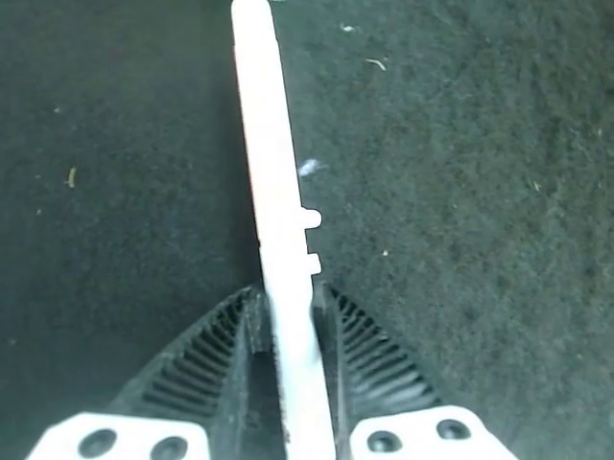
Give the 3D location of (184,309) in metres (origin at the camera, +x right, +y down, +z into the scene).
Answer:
(-0.043, 0.025, 0.139)

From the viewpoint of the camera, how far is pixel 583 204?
160mm

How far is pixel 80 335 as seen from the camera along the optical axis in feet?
0.44

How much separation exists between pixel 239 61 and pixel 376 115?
0.05 metres

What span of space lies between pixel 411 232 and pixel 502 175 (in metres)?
0.04

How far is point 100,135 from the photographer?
0.459 ft

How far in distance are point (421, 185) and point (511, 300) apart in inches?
2.01

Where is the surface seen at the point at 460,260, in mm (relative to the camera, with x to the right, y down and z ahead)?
(50, 10, 152)

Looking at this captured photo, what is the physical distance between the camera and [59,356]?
13.2cm

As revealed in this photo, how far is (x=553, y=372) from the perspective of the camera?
0.495 ft

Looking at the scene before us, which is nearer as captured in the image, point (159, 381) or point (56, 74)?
point (159, 381)

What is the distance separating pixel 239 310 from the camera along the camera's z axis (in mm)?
119

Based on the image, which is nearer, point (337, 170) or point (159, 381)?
point (159, 381)

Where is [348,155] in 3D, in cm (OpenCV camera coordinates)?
(1.1, -2.6, 15.1)

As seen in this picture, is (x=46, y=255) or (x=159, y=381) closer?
(x=159, y=381)

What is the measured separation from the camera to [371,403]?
86 millimetres

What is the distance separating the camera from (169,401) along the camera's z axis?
87 millimetres

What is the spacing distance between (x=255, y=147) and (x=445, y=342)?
0.09 metres

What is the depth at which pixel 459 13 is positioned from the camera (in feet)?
0.53

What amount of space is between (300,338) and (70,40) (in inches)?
4.78
